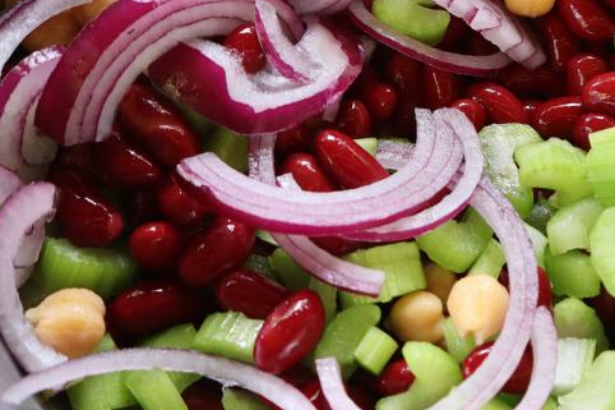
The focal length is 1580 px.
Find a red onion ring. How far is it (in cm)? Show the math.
Pixel: (177, 365)
Opposite edges: (12, 385), (315, 409)
Apparent span = sqrt((315 - 12)**2 + (409 - 385)**2) = 304 px
True span ~ 5.1 cm
Distance from the camera = focal length * true span / apparent span = 1580 * 5.1 / 304 = 26.5 cm
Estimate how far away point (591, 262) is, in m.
0.284
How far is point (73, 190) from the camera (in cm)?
27.8
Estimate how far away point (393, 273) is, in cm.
28.2
